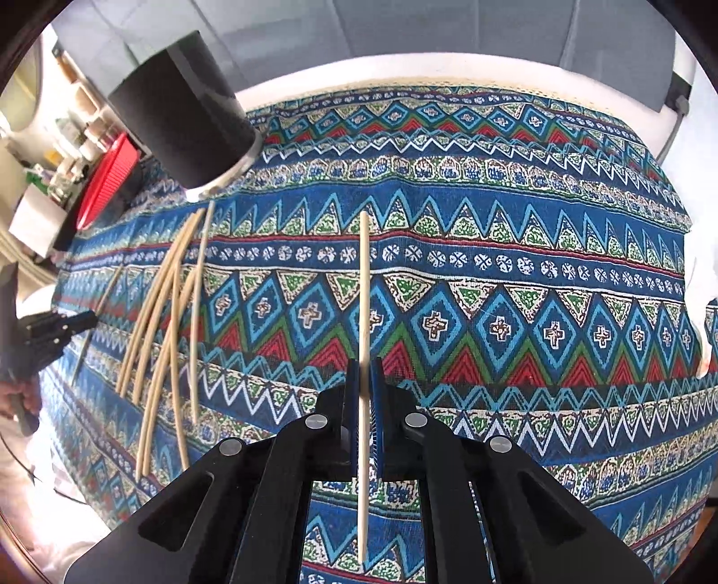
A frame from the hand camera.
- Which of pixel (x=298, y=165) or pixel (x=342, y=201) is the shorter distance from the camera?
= pixel (x=342, y=201)
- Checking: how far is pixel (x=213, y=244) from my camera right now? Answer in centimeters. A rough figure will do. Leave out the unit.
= 21
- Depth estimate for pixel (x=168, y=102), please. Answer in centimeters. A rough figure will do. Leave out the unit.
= 15
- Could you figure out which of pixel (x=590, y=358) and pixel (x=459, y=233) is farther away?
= pixel (x=459, y=233)
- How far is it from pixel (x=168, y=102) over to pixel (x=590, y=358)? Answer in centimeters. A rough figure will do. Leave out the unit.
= 36
